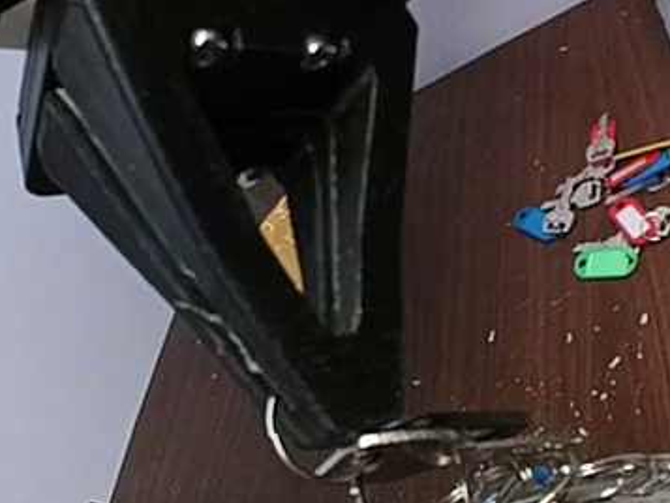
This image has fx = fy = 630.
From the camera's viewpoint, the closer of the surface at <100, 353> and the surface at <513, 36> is the surface at <513, 36>.
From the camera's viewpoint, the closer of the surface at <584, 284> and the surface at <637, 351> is the surface at <637, 351>.
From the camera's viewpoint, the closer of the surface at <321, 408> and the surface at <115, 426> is the surface at <321, 408>.
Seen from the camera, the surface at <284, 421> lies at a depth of 0.093 m.
